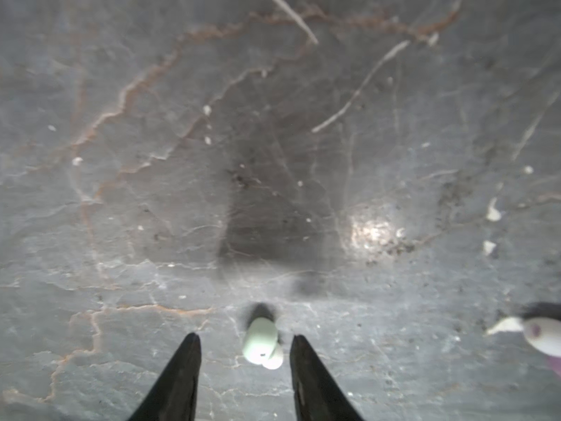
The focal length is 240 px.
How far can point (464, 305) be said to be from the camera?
10.7cm

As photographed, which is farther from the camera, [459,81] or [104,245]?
[104,245]

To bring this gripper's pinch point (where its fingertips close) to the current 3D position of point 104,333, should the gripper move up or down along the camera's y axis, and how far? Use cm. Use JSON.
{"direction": "down", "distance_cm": 2.2}

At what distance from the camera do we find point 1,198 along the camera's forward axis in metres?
0.098

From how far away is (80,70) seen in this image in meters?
0.075

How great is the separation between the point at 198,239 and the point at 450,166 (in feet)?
0.315

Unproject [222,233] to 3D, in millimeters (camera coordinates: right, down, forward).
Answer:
(-26, 9, 100)

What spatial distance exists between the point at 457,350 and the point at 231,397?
126 millimetres

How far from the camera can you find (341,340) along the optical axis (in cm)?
12.0

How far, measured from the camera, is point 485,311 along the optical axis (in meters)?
0.108

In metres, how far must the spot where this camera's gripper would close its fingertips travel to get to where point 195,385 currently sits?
0.022

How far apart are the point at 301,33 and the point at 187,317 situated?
128mm

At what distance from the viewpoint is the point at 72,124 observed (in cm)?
8.3

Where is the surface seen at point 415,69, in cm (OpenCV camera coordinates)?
(3.8, -3.8, 7.4)

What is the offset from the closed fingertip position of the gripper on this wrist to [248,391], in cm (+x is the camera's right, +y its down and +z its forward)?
(-0.5, 5.4, 5.1)

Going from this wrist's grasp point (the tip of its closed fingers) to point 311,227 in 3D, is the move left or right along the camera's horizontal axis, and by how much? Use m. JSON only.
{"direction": "right", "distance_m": 0.027}

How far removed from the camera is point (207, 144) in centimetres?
8.5

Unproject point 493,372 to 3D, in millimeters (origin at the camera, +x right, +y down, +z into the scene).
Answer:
(94, 68, 122)

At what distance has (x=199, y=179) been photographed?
90mm

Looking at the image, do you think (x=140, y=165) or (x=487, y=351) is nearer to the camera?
(x=140, y=165)

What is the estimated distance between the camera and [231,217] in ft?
0.316

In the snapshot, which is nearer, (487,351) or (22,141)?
(22,141)

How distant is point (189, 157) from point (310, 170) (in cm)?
4.6

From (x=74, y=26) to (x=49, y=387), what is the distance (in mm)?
252

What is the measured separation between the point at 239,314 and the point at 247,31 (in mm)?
112
